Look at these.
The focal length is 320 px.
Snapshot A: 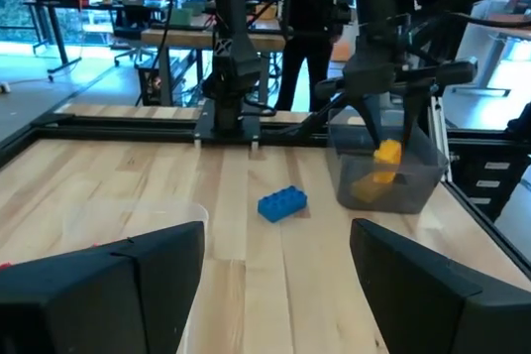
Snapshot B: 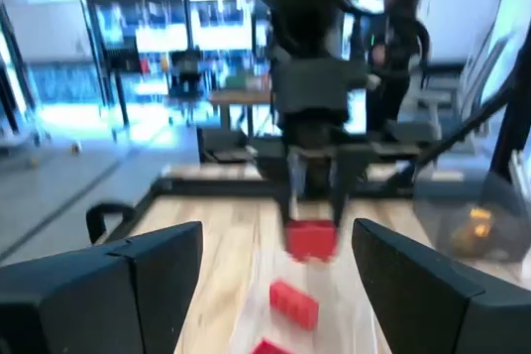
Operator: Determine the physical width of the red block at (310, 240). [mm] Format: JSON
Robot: {"answer_mm": 38}
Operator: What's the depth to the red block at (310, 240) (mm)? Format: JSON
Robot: {"answer_mm": 252}
